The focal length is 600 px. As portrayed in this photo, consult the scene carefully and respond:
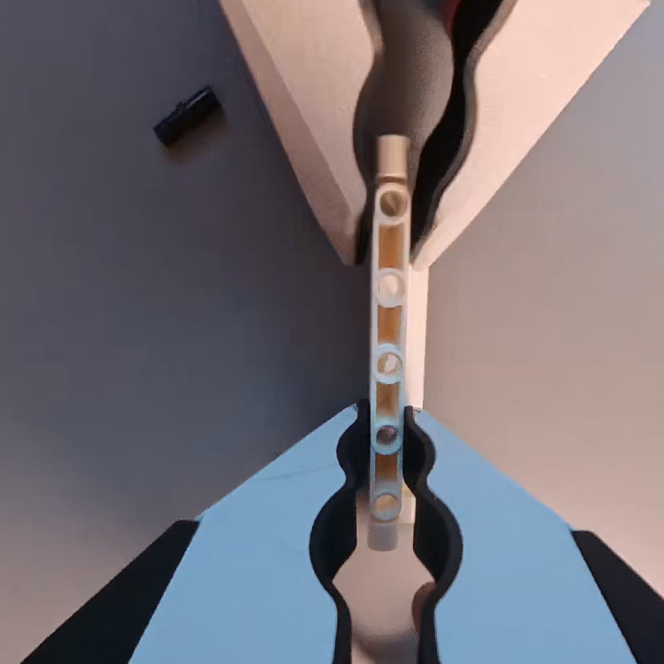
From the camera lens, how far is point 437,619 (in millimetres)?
71

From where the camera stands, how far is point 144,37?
0.520ft

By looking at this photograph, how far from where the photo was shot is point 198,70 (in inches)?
6.23

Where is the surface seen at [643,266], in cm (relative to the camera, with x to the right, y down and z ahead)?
(8.0, -1.5, 15.3)

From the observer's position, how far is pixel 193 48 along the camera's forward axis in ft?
0.518

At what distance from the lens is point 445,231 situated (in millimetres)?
129

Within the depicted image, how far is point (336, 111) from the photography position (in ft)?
0.359

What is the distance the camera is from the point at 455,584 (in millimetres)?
77

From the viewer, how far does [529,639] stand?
0.220 feet

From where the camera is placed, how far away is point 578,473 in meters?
0.155
